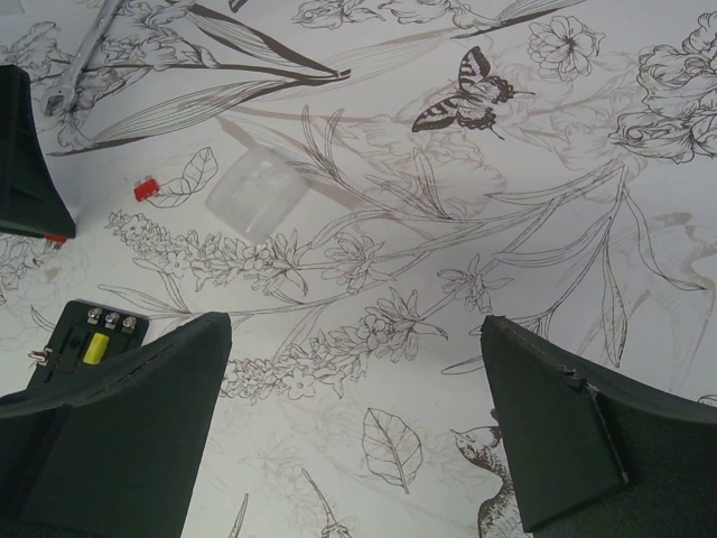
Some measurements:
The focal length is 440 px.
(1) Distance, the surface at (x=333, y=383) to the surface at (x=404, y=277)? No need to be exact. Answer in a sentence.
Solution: The surface at (x=333, y=383) and the surface at (x=404, y=277) sit about 82 millimetres from each other.
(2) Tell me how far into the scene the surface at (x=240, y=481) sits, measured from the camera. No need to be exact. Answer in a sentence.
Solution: Measured from the camera, the surface at (x=240, y=481) is 263 millimetres away.
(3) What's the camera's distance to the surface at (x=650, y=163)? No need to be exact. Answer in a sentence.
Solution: The surface at (x=650, y=163) has a depth from the camera of 289 millimetres.
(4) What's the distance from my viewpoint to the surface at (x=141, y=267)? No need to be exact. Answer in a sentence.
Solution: The surface at (x=141, y=267) is at a depth of 328 millimetres.
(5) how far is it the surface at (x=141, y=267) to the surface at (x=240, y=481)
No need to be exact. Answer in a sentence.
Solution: The surface at (x=141, y=267) and the surface at (x=240, y=481) are 171 millimetres apart.
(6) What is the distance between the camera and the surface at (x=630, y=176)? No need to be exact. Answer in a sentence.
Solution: The distance from the camera to the surface at (x=630, y=176) is 288 millimetres.
